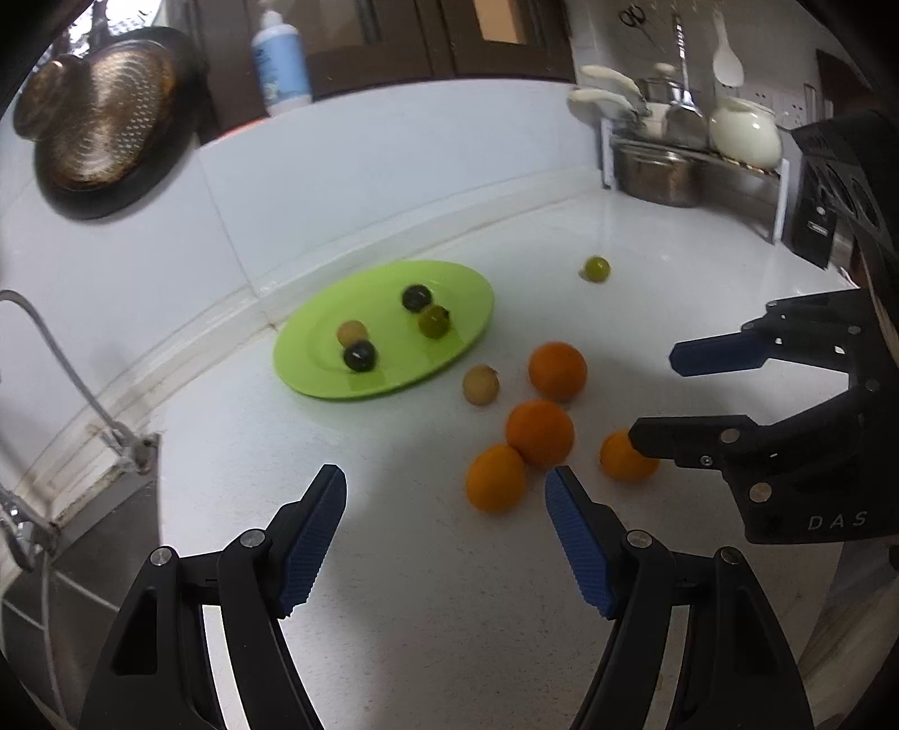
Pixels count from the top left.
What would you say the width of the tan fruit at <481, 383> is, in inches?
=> ~1.0 inches
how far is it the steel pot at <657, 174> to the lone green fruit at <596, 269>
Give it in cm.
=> ~40.8 centimeters
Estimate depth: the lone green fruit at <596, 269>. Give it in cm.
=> ~32.3 centimeters
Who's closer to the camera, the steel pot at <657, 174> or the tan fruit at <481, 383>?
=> The tan fruit
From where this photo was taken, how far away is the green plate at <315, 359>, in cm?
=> ~30.1 centimeters
